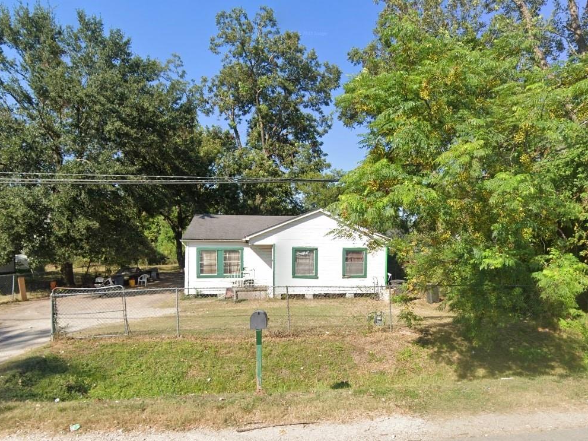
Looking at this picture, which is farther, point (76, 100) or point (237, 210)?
point (237, 210)

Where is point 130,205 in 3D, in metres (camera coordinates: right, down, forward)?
(-8.88, -0.81, 19.38)

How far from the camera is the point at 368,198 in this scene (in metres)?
5.73

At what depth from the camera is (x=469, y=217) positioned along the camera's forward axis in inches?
235

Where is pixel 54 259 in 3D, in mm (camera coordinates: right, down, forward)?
(-11436, 1874, 17046)

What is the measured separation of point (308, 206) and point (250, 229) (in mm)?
13388

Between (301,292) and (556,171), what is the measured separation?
34.4 ft

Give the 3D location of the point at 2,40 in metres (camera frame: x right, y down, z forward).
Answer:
(-15.26, -9.40, 18.64)

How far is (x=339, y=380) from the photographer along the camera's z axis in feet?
25.7

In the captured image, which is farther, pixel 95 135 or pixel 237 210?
pixel 237 210

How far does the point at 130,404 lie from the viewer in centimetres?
474

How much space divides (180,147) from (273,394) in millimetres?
20557

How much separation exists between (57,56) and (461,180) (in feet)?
72.5

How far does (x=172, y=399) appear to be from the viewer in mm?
5040

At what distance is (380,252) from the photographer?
16.1 metres

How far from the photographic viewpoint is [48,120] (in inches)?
702

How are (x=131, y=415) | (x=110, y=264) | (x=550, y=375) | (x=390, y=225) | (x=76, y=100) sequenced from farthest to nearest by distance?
(x=110, y=264) > (x=76, y=100) > (x=550, y=375) > (x=390, y=225) > (x=131, y=415)

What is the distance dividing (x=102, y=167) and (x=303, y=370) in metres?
14.0

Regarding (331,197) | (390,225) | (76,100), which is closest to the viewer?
(390,225)

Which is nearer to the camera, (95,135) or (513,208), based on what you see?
(513,208)

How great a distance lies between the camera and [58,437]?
12.8 feet

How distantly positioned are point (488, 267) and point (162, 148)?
760 inches

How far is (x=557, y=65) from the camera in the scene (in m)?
6.65
